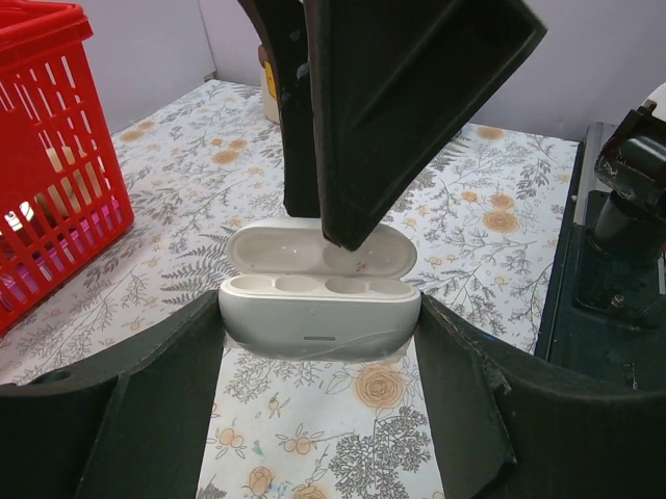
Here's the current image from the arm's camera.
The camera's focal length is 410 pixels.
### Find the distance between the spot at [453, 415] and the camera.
104 mm

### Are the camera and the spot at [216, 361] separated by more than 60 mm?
yes

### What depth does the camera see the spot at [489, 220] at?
483 mm

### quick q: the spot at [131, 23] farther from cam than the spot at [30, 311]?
yes

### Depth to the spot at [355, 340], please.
130 mm

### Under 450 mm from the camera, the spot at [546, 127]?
no

